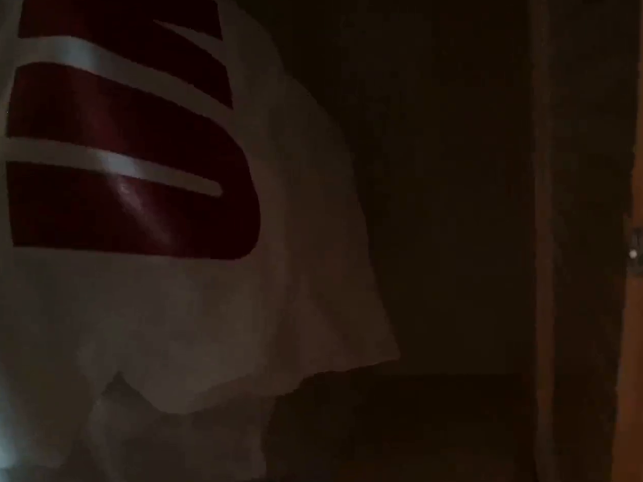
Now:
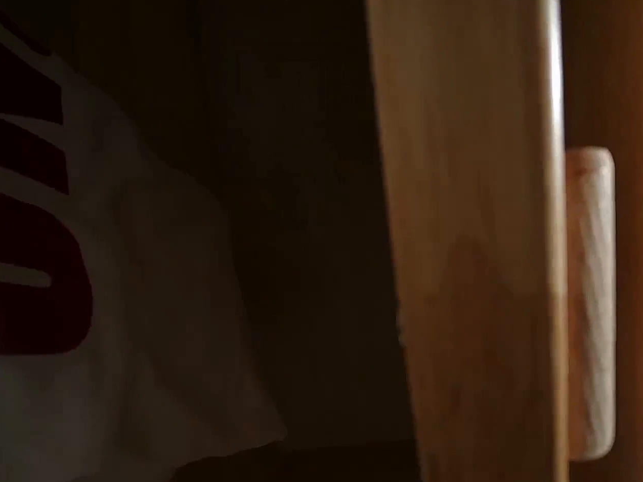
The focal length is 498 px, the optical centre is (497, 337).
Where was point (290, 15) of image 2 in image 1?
out of view
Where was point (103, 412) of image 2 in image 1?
[266, 319]
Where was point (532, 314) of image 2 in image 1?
moved
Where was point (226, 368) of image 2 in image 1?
[359, 288]
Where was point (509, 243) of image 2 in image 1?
moved
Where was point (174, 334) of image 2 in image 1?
[323, 251]
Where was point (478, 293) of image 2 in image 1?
moved
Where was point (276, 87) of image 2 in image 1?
[392, 14]
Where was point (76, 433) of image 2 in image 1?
[241, 338]
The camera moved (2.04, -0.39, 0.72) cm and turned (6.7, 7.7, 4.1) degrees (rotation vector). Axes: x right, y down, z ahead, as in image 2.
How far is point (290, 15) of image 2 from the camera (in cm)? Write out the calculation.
In image 1: out of view, so can't triangulate
Estimated depth: about 29.5 cm
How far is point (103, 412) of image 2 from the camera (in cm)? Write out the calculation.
In image 1: (266, 319)
Lens distortion: too large to triangulate
Estimated depth: about 11.4 cm
